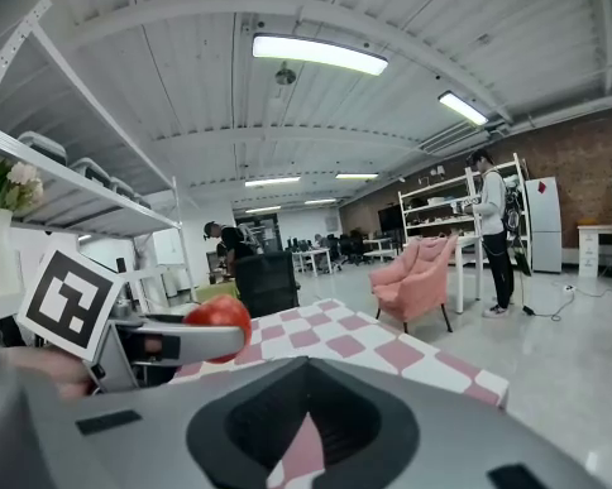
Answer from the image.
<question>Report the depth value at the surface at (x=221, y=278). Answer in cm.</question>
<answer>300.7 cm</answer>
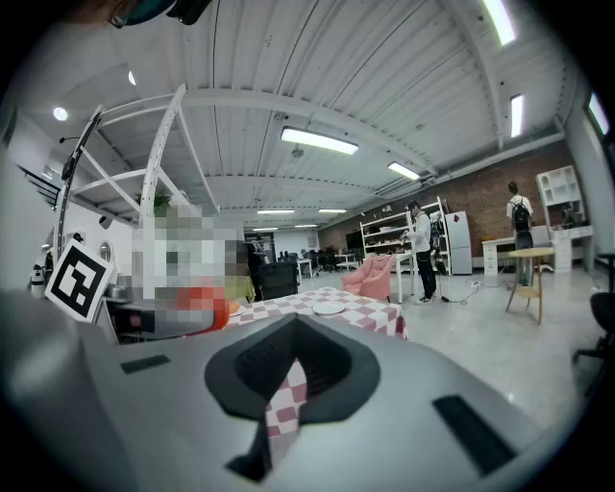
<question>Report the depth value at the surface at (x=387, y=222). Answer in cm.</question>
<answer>484.8 cm</answer>
